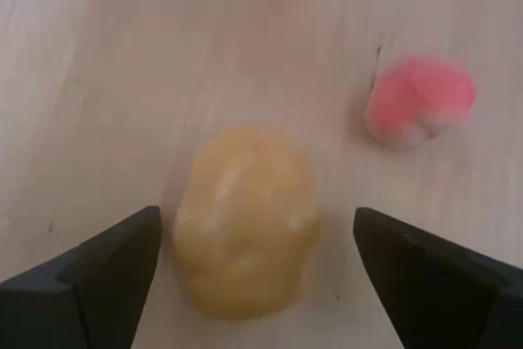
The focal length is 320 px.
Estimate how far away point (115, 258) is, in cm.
7.8
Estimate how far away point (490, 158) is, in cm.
12.8
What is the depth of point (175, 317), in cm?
11.2
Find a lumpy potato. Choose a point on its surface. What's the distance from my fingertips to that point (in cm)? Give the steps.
Where the fingertips would meet: pixel (251, 226), depth ≈ 10.9 cm
Lumpy potato: pixel (244, 218), depth ≈ 10.3 cm
Ahead = object depth - fingertip depth = 10.3 - 10.9 = -0.6 cm
Right of the fingertips ≈ -0.3 cm
Down from the fingertips ≈ -0.4 cm
Straight-line distance = √(ahead² + right² + down²) = √((-0.6)² + (-0.3)² + (-0.4)²) = 0.8 cm
